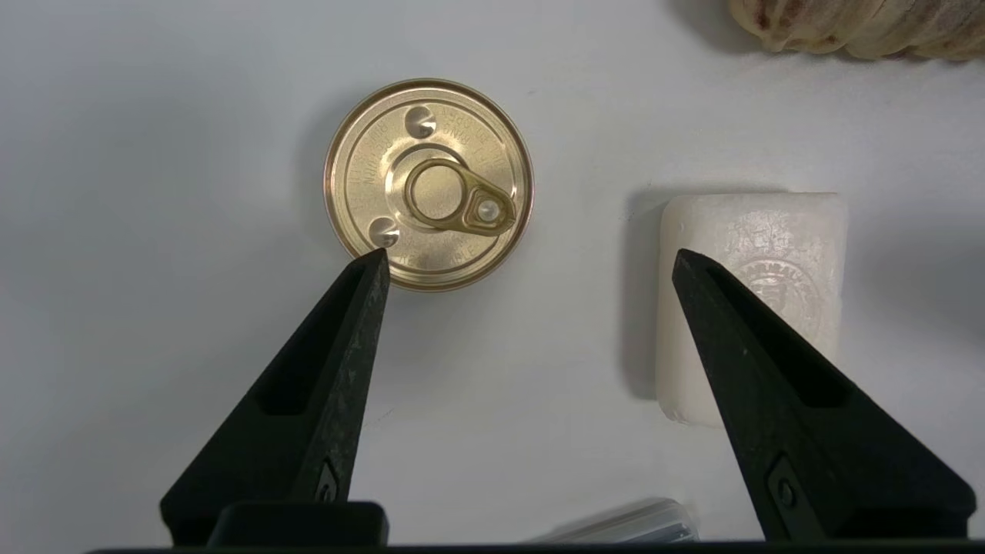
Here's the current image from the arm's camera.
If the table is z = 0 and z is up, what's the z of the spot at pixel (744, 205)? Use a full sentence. Relative to the table, the height of the spot at pixel (744, 205) is 1.0 inches.
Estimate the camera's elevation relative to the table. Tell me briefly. The lens's height over the table is 7.8 inches.
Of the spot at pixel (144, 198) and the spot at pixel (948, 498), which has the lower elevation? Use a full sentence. Of the spot at pixel (144, 198) and the spot at pixel (948, 498), the spot at pixel (144, 198) is lower.
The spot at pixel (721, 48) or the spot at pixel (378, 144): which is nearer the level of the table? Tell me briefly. The one that's lower is the spot at pixel (721, 48).
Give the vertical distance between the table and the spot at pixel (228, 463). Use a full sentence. Measured up from the table, the spot at pixel (228, 463) is at 5.3 inches.
